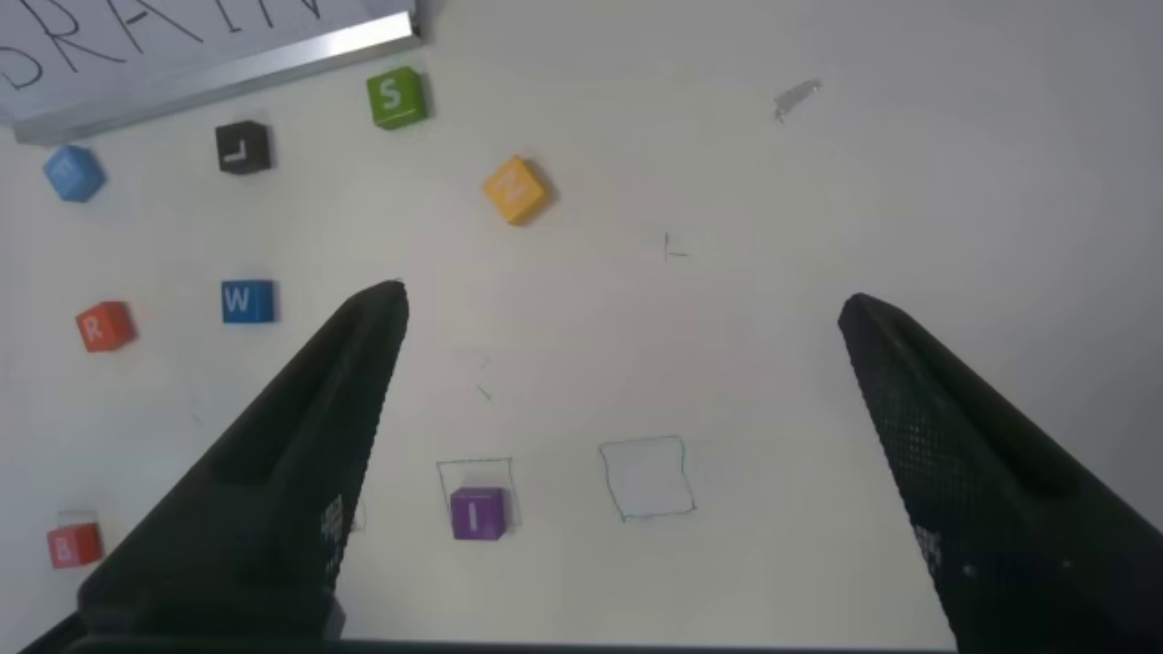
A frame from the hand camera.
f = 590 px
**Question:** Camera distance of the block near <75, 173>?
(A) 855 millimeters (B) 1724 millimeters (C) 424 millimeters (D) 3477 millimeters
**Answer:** C

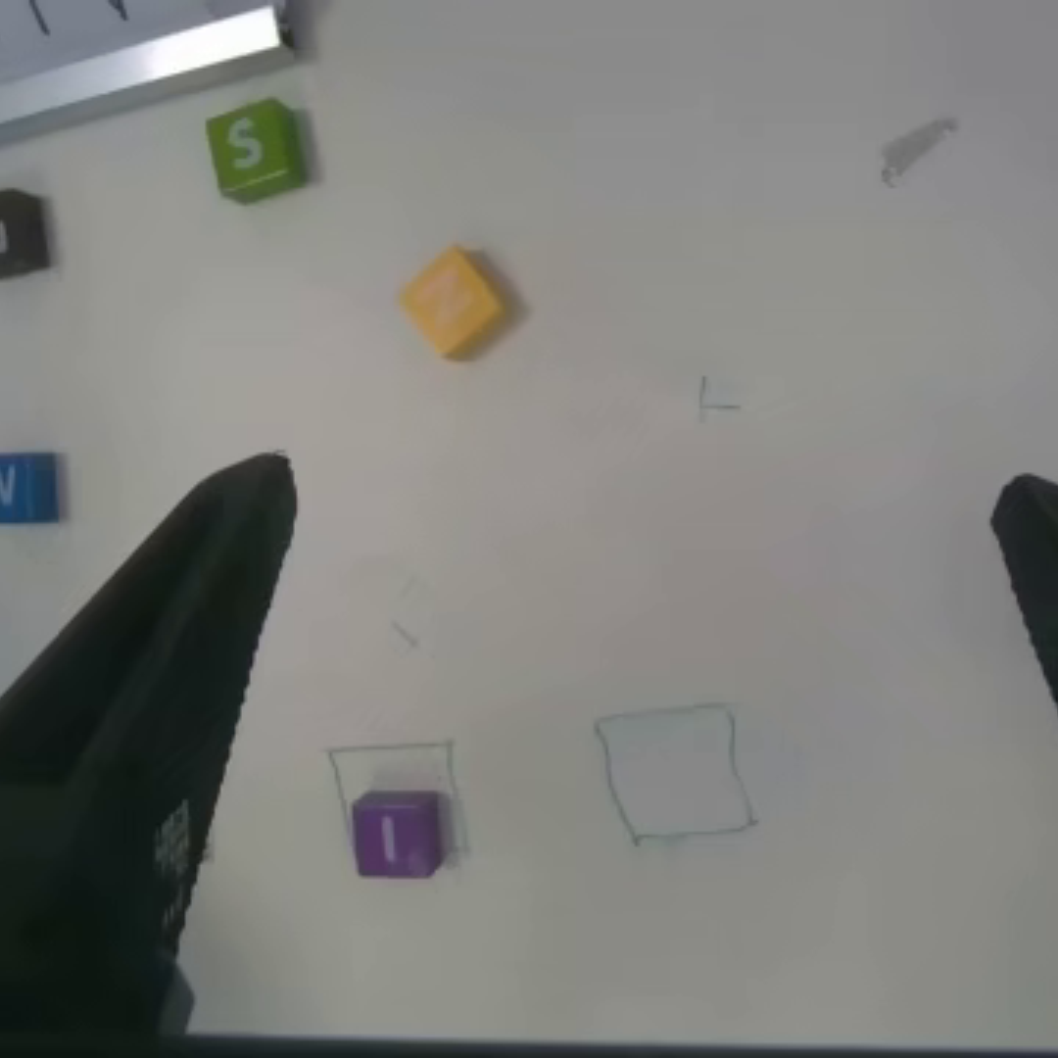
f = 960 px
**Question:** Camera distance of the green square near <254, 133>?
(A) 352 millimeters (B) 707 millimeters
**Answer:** A

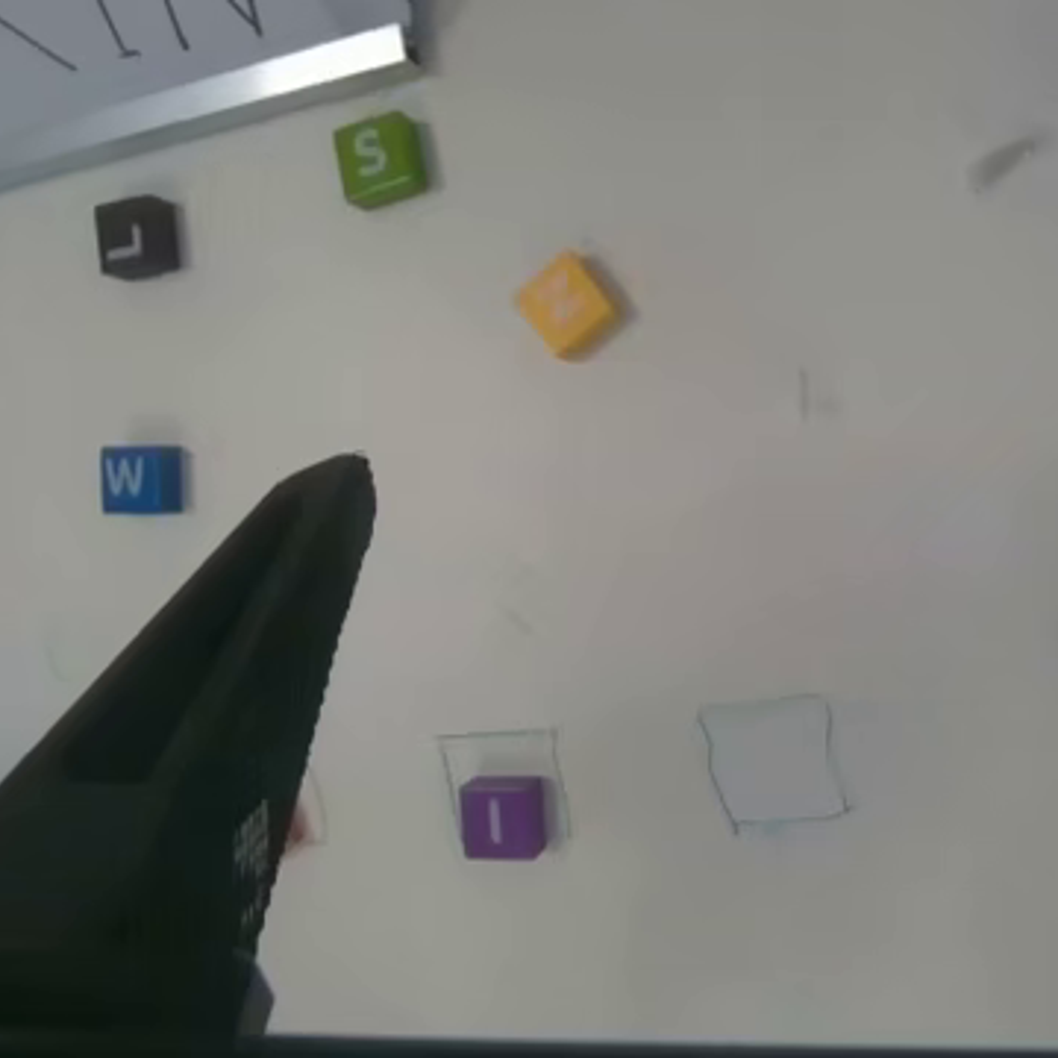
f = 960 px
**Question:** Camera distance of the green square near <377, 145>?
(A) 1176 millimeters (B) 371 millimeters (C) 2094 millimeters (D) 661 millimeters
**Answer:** B

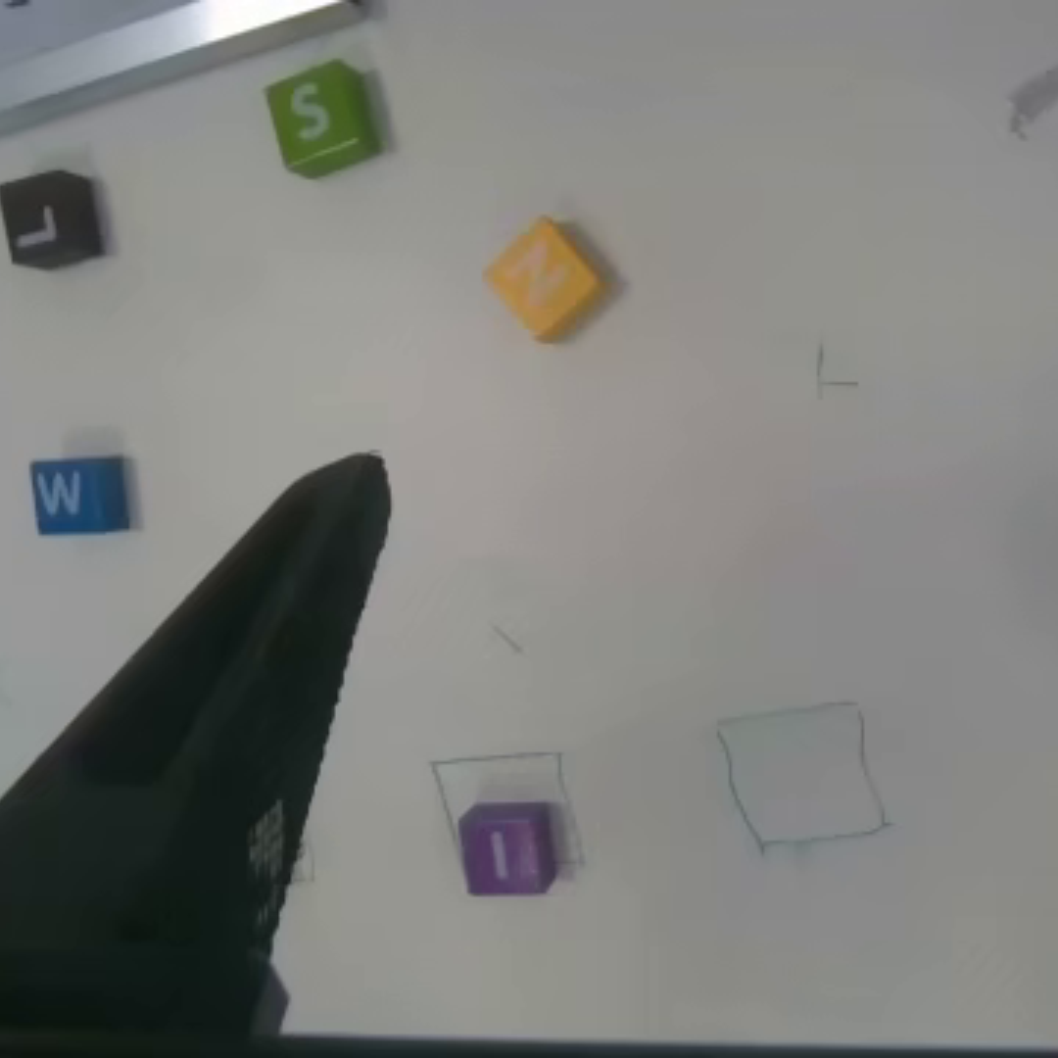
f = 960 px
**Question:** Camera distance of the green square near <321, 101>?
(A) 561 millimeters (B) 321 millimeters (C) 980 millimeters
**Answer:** B

